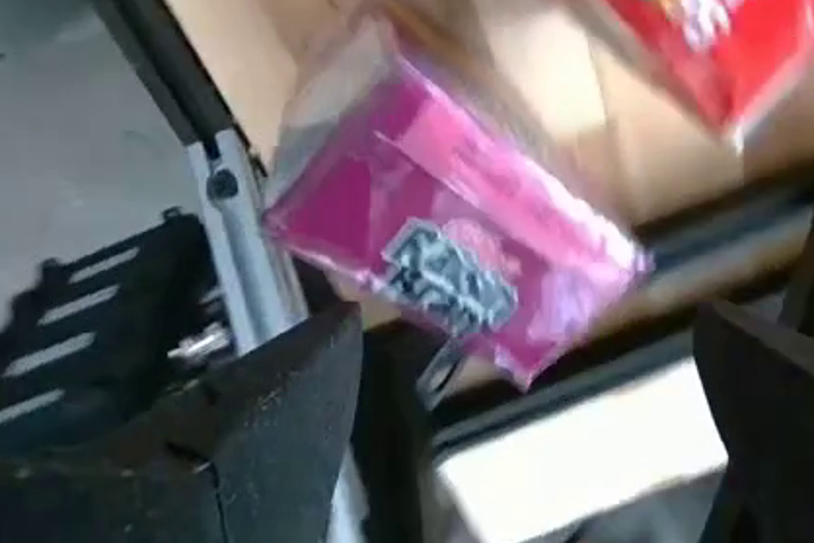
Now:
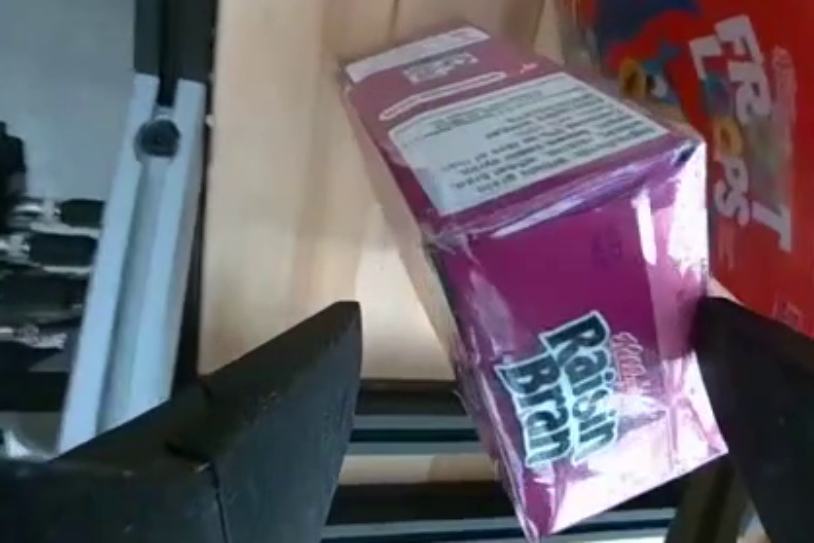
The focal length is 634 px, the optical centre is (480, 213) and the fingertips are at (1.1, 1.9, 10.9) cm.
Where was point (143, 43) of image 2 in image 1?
[176, 123]
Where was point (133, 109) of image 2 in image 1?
[197, 174]
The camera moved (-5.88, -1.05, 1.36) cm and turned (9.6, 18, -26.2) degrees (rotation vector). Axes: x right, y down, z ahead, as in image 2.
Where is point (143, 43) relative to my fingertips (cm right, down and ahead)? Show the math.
Same point in image 1: (176, 123)
Lens distortion: small
With the camera's turn undone = (176, 123) rotated by (-9.6, -18, 26.2) degrees = (-33, 21)
Parallax in x = -33 - 143 = -176 px
Pixels from centre = -33 - 480 = -513 px
Depth = (focal length * move right - pixels from centre * move ahead) / parallax = (634 * (-5.88) - (-513) * 1.36) / (-176) = (-3727.92 - (-697.68)) / (-176) = -3030.24 / (-176) = 17.2 cm
Right of the camera ≈ -9.3 cm
Down from the camera ≈ -4.7 cm
From the fingertips = (right, down, depth) - fingertips = (-9.3, -4.7, 17.2) - (1.1, 1.9, 10.9) = (-10.4, -6.6, 6.3) cm
If I closed now, would that point be between the fingertips? no
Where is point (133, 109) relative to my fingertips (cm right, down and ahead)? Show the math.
Same point in image 1: (197, 174)
Lens distortion: small
With the camera's turn undone = (197, 174) rotated by (-9.6, -18, 26.2) degrees = (-42, 84)
Parallax in x = -42 - 133 = -175 px
Pixels from centre = -42 - 480 = -522 px
Depth = (focal length * move right - pixels from centre * move ahead) / parallax = (634 * (-5.88) - (-522) * 1.36) / (-175) = (-3727.92 - (-709.92)) / (-175) = -3018 / (-175) = 17.2 cm
Right of the camera = (x - centre x) * depth / focal length = (133 - 480) * 17.2 / 634 = -9.4 cm
Down from the camera = (y - centre y) * depth / focal length = (109 - 213) * 17.2 / 634 = -2.8 cm
From the fingertips = (right, down, depth) - fingertips = (-9.4, -2.8, 17.2) - (1.1, 1.9, 10.9) = (-10.5, -4.7, 6.3) cm
If I closed now, would that point be between the fingertips? no
